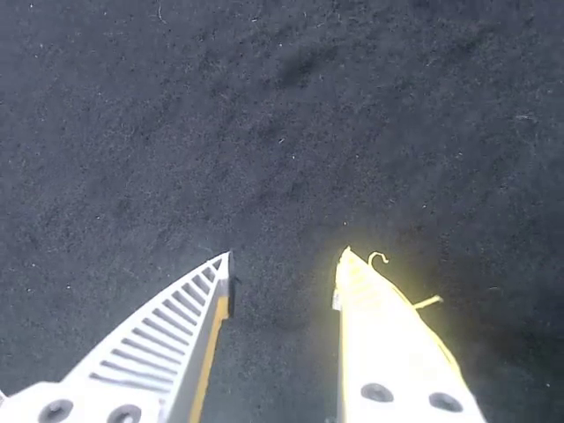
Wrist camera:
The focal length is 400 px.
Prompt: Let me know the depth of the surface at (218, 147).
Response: 0.194 m

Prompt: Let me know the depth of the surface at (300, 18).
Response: 0.190 m

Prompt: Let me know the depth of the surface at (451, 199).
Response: 0.168 m

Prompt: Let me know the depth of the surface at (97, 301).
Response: 0.201 m

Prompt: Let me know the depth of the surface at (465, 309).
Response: 0.163 m

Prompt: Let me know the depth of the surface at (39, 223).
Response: 0.214 m

